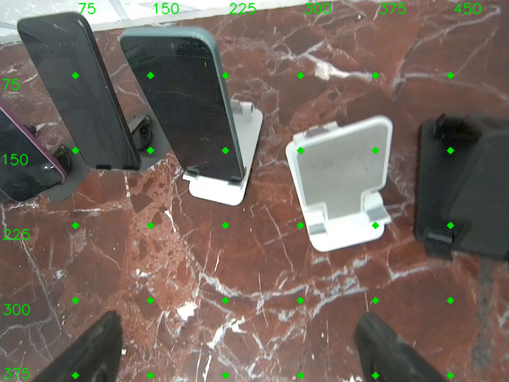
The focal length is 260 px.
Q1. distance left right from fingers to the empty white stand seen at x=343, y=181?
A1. right 78 millimetres

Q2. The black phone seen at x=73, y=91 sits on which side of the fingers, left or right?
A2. left

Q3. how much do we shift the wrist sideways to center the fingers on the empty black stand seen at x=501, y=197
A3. right 169 millimetres

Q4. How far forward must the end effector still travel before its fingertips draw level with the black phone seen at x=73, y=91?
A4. 199 millimetres

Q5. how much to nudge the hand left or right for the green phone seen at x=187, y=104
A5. left 40 millimetres

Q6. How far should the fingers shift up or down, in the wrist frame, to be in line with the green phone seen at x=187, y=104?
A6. up 42 millimetres

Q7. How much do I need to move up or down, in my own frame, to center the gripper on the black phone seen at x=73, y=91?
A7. up 40 millimetres

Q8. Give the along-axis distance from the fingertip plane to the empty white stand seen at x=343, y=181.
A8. 112 millimetres

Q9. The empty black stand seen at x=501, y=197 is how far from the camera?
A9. 168 millimetres

